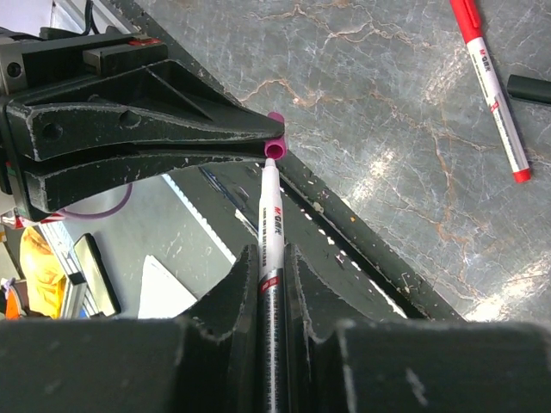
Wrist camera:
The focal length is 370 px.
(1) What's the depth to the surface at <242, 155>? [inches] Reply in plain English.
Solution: The distance between the lens and the surface at <242, 155> is 8.0 inches.
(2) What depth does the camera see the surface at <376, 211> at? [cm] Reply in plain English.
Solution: From the lens, the surface at <376, 211> is about 32.2 centimetres away.
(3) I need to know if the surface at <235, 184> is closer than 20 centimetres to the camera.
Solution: no
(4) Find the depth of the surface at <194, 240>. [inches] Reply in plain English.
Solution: The surface at <194, 240> appears at a camera distance of 19.6 inches.
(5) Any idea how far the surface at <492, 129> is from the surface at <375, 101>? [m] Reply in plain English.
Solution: The actual distance between the surface at <492, 129> and the surface at <375, 101> is close to 0.091 metres.
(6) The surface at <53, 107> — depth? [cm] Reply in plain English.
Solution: Relative to the camera, the surface at <53, 107> sits at a depth of 14.7 centimetres.
